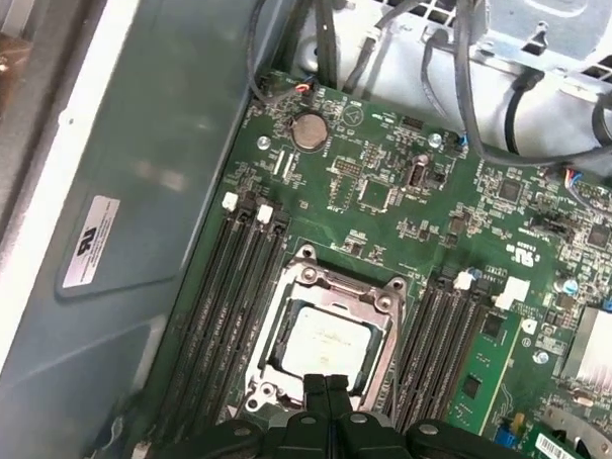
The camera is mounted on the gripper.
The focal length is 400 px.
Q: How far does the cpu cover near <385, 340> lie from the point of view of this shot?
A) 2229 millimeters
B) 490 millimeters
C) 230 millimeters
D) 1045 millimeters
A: C)
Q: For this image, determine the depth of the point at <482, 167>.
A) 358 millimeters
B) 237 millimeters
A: B)
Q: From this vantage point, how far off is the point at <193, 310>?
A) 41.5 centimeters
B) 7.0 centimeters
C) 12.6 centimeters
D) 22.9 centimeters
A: D)
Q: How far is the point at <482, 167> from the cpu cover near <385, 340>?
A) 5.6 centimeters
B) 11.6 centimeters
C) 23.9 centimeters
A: B)
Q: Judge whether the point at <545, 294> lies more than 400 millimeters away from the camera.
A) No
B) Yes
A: A)
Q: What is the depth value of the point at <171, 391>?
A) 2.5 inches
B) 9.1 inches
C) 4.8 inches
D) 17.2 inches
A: B)
